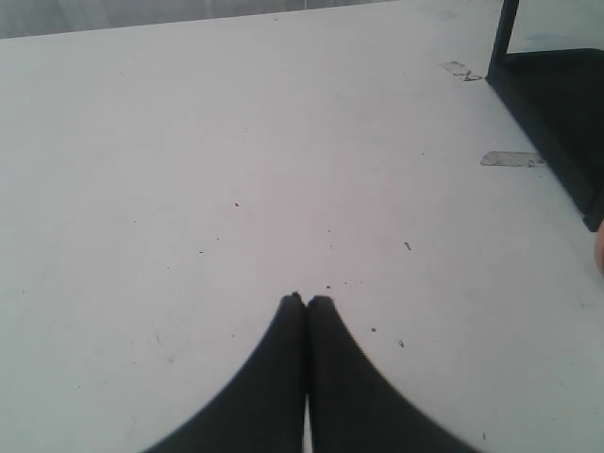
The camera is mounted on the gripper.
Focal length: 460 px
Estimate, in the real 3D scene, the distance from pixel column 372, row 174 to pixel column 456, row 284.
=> 13.6 cm.
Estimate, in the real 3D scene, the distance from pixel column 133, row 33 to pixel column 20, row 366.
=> 53.5 cm.
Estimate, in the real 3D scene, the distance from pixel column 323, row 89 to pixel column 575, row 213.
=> 29.2 cm.
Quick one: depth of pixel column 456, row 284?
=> 31.2 cm.
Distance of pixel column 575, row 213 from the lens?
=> 36.1 cm.
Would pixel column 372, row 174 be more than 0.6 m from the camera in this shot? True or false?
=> False.
